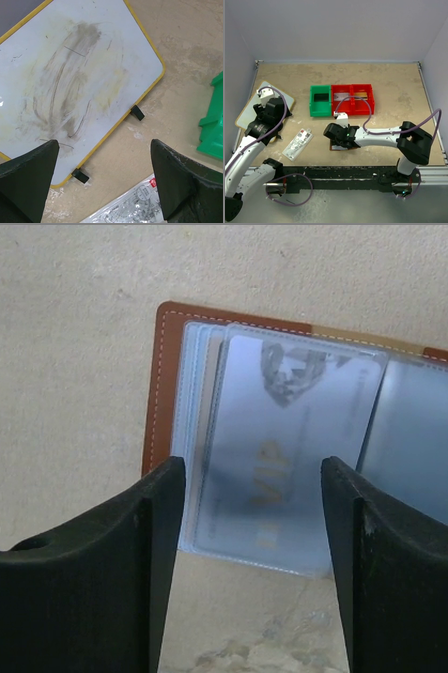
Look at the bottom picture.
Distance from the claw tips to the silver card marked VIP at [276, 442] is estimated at 1.5 centimetres.
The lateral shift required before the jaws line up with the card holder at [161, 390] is 3.7 centimetres left.
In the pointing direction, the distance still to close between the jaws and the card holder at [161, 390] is 3.4 centimetres.
